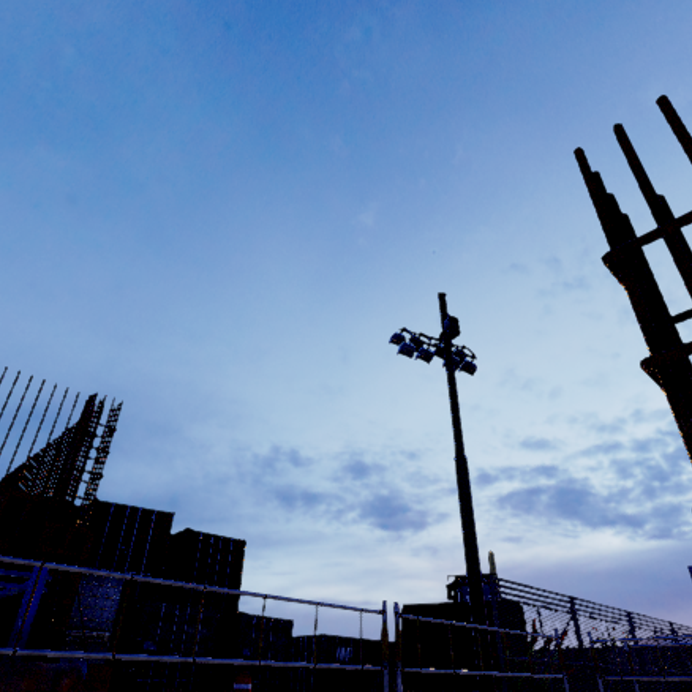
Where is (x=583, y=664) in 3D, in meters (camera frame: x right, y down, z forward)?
(5.92, 7.90, 12.40)

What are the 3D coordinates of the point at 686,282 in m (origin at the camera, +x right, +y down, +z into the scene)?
(0.96, -0.18, 1.42)

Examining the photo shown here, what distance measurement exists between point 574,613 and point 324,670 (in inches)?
521

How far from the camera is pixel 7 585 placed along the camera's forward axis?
6238mm

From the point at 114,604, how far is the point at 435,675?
31.6ft

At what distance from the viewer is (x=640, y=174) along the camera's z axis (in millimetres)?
1665

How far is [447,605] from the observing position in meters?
15.2

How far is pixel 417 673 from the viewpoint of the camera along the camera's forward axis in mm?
15421

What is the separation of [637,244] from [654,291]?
0.34m

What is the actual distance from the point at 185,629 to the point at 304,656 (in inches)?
404

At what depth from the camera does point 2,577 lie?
8.53 m

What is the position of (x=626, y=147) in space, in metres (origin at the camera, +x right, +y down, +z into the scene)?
(0.98, -0.69, 1.75)

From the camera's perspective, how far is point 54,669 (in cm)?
556

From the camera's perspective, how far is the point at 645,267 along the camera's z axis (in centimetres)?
199

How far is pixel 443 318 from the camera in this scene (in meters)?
16.1

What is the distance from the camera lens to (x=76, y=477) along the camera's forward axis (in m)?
10.1
